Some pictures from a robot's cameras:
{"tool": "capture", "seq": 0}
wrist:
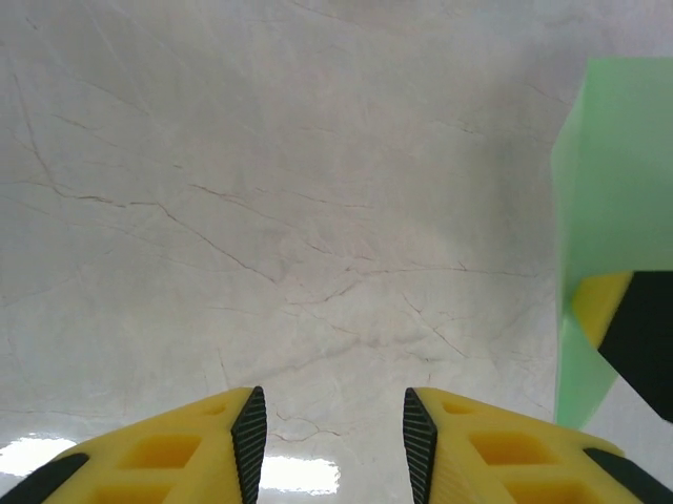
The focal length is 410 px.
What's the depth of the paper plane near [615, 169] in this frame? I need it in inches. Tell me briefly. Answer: The depth is 8.0 inches.
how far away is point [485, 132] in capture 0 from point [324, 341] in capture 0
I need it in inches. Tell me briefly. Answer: Just about 6.1 inches.
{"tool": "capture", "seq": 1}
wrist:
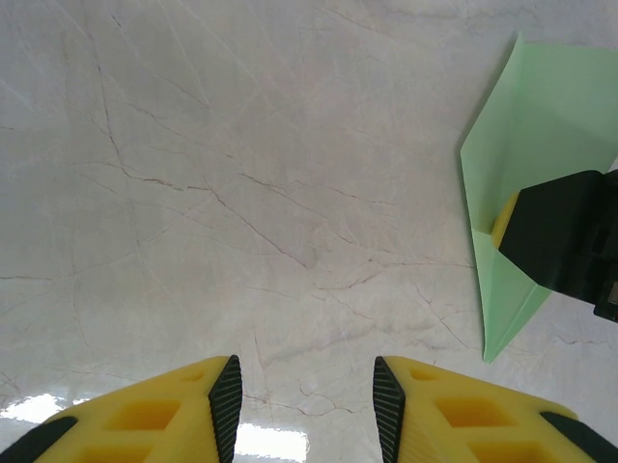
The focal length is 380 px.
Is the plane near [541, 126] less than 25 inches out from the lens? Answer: Yes
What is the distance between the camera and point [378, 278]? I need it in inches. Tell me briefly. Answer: Close to 8.2 inches.
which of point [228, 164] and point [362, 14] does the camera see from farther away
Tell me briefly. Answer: Point [362, 14] is deeper.
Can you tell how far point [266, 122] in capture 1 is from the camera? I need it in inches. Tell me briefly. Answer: About 7.1 inches from the camera.
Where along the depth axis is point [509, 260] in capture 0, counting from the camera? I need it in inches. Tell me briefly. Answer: That's 10.0 inches.
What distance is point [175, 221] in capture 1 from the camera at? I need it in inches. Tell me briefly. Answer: Looks like 6.4 inches.
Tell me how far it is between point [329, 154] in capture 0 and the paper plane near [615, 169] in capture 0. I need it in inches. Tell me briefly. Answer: I'd say 5.6 inches.
